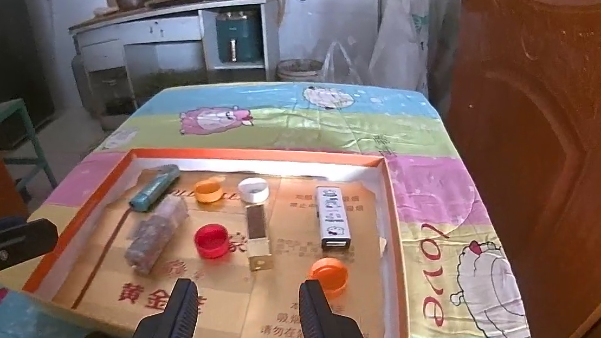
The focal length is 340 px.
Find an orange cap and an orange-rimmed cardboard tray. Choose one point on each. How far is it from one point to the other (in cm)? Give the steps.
Orange cap: at (327, 271), depth ≈ 24.8 cm
Orange-rimmed cardboard tray: at (249, 327), depth ≈ 23.1 cm
Offset across the image ≈ 7.1 cm
Depth offset = 24.8 - 23.1 = 1.7 cm
Straight-line distance = √(offset across the image² + depth offset²) = √(7.1² + 1.7²) = 7.3 cm
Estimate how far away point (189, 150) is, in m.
0.38
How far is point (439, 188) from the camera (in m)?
0.34
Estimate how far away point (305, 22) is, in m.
1.83
